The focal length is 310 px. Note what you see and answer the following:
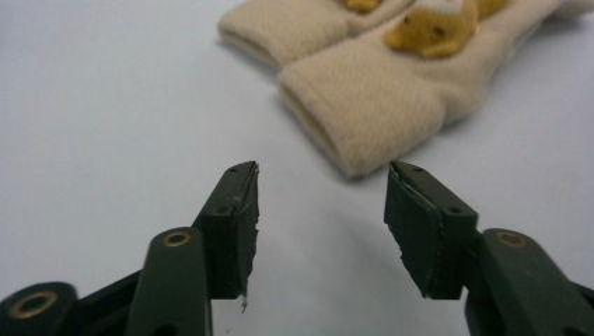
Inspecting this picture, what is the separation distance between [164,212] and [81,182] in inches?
1.99

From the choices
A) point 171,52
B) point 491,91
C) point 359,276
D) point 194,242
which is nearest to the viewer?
point 194,242

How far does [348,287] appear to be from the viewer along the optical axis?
0.115 meters

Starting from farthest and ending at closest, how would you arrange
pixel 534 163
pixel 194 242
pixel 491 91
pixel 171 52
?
1. pixel 171 52
2. pixel 491 91
3. pixel 534 163
4. pixel 194 242

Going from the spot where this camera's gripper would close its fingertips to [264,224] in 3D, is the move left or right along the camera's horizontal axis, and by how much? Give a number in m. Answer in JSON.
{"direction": "left", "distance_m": 0.023}

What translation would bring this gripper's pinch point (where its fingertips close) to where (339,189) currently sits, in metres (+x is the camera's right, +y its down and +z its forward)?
(0.011, 0.003, 0.025)

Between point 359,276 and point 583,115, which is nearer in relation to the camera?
point 359,276

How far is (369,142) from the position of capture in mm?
129

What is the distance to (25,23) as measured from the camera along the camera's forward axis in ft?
0.788

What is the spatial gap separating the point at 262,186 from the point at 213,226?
7.2cm

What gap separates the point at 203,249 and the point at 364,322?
7.3cm

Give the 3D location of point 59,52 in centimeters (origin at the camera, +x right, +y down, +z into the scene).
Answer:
(-16.9, -8.2, 21.6)

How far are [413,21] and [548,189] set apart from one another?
0.326 feet

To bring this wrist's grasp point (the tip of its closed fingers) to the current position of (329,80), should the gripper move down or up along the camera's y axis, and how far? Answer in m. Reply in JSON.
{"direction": "up", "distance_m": 0.048}

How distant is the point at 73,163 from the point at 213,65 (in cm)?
9.6

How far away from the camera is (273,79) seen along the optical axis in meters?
0.181

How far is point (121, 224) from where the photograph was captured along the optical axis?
0.137 metres

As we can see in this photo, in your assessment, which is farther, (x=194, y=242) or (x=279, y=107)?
(x=279, y=107)

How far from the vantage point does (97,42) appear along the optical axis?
8.61 inches

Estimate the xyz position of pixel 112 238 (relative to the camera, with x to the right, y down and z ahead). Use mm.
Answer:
(-81, 31, 134)

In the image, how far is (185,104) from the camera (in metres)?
0.176

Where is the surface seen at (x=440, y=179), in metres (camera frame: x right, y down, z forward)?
(0.065, 0.005, 0.136)

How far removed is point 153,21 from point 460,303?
10.26 inches

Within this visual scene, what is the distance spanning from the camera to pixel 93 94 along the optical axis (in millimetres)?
188

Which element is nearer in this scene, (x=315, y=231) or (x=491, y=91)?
(x=315, y=231)

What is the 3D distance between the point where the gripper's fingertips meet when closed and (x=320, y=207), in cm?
2.4

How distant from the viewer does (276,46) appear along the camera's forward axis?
0.165m
